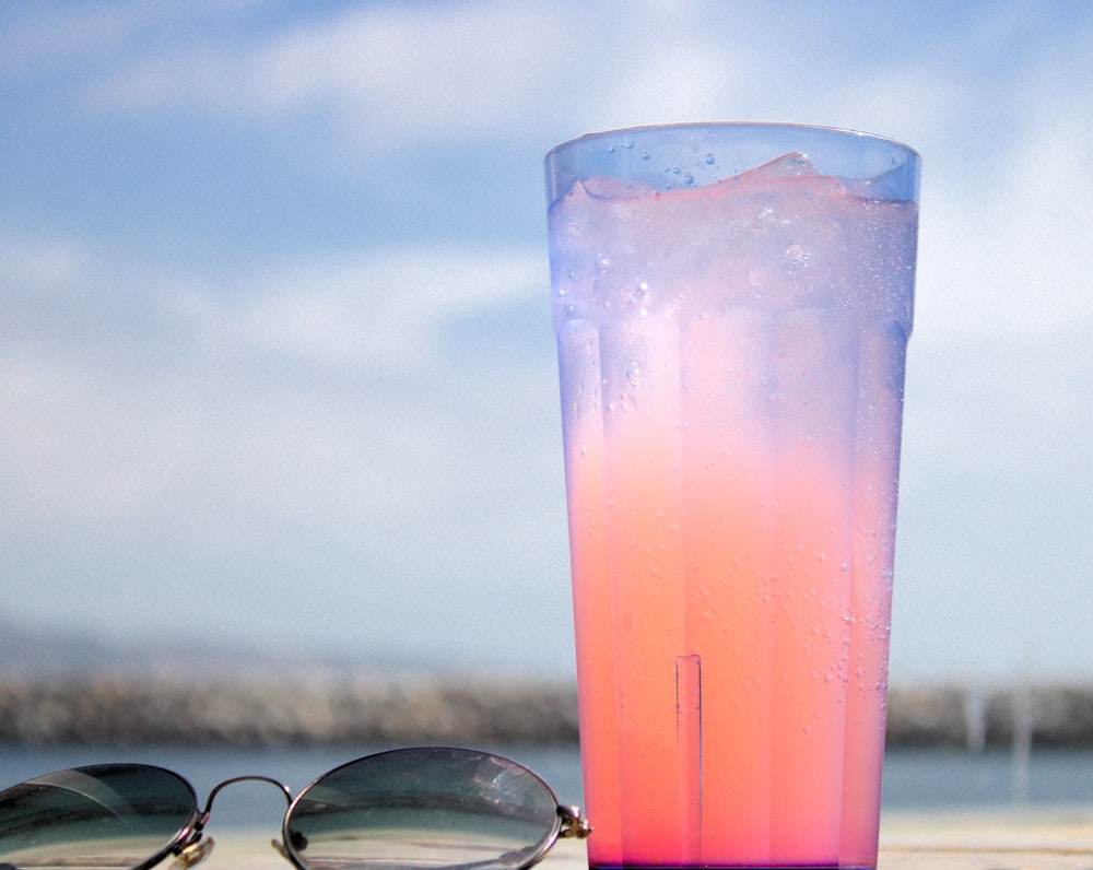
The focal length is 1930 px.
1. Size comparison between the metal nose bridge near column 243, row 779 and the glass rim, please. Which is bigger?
the glass rim
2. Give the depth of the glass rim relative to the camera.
~17.0 in
